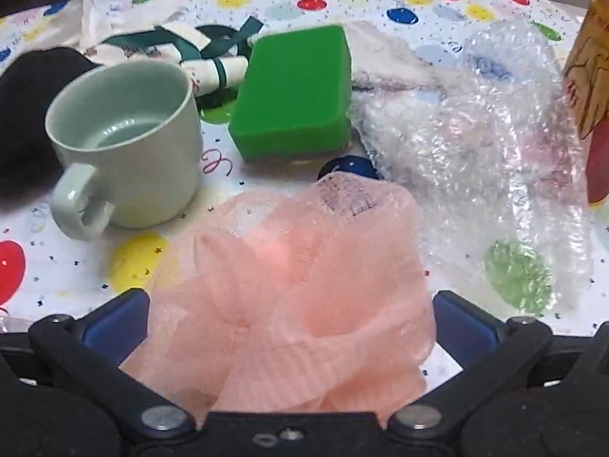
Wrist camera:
Which appears later when sweeping across the photo from right to left, the green sponge or the pale green mug?
=> The pale green mug
Shove the green sponge away from the pale green mug: does it go right or left in this picture?
=> Right
